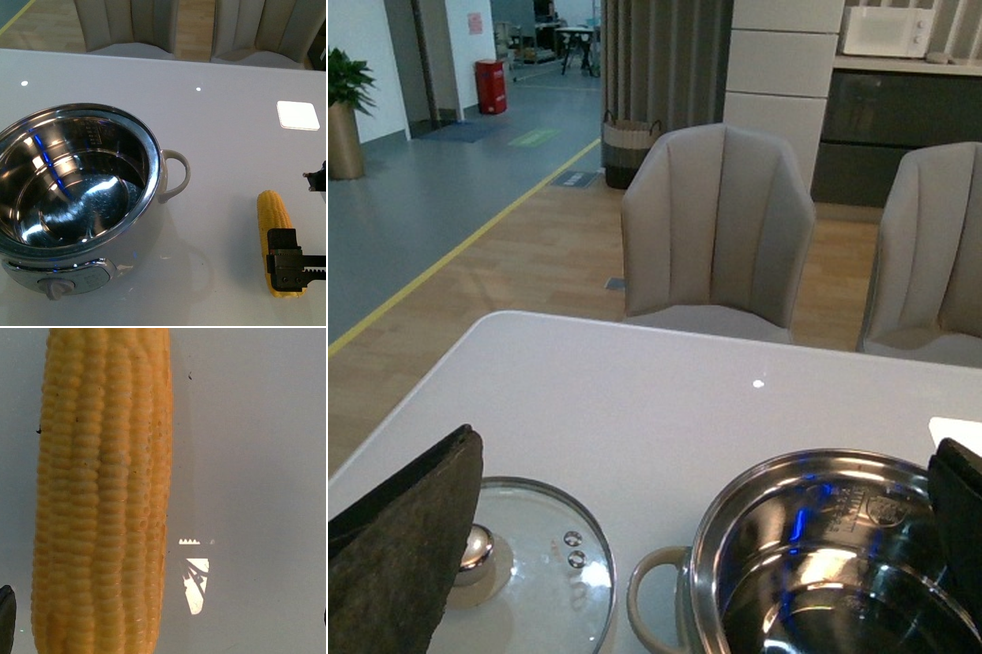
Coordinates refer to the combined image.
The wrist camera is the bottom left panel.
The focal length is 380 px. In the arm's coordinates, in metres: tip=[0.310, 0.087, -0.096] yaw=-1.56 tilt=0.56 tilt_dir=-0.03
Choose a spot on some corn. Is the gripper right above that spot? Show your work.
Corn: at (102, 485)
Where the gripper would land: (160, 588)
Offset right in the picture ≈ -0.020 m
Offset up in the picture ≈ 0.032 m
Picture right, in the arm's axes = (cos(yaw), sin(yaw)) = (cos(-1.56), sin(-1.56)) = (0.011, -1.000)
Picture up, in the arm's axes = (-sin(yaw), cos(yaw)) = (1.000, 0.011)
Move = offset right × picture right + offset up × picture up = -0.020 × (0.011, -1.000) + 0.032 × (1.000, 0.011) = (0.032, 0.020) m
Target = tip + move = (0.310, 0.087) + (0.032, 0.020) = (0.342, 0.107) m
Distance to move = √(0.032² + 0.020²) = 0.038 m
Lined up (within 0.02 m)? 0.038 ≥ 0.02, so no
